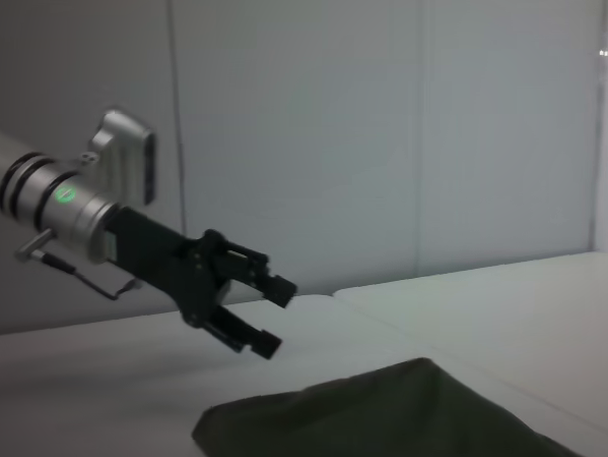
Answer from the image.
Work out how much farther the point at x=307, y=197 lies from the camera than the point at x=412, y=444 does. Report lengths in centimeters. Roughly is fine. 45 centimetres
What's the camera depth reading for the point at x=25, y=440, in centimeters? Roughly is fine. 50 centimetres
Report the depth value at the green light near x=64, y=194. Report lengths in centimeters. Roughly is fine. 50 centimetres
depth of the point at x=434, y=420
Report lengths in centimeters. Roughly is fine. 50 centimetres
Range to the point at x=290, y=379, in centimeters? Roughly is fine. 61 centimetres
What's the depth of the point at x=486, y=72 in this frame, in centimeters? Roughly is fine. 102 centimetres
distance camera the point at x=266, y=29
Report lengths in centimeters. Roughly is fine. 84 centimetres
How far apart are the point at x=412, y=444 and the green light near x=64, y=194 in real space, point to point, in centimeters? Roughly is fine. 33 centimetres
